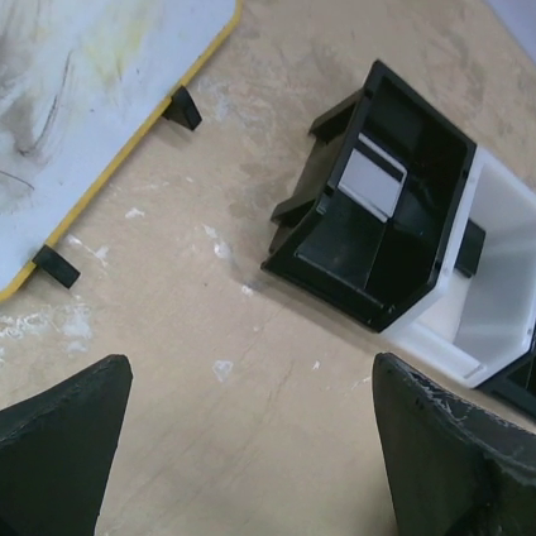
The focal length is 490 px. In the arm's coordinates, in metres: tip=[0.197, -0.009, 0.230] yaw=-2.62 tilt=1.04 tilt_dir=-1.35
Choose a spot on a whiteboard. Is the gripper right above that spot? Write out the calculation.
Whiteboard: at (15, 85)
Going straight down, the gripper lands at: (115, 355)
Error right in the picture ≈ -0.073 m
Error up in the picture ≈ 0.147 m
Picture right, in the arm's axes = (cos(yaw), sin(yaw)) = (cos(-2.62), sin(-2.62)) = (-0.867, -0.498)
Picture up, in the arm's axes = (-sin(yaw), cos(yaw)) = (0.498, -0.867)
Move = error right × picture right + error up × picture up = -0.073 × (-0.867, -0.498) + 0.147 × (0.498, -0.867) = (0.136, -0.091) m
Target = tip + move = (0.197, -0.009) + (0.136, -0.091) = (0.333, -0.100) m
Distance to move = √(0.136² + (-0.091)²) = 0.164 m
Lined up (within 0.02 m)? 0.164 ≥ 0.02, so no
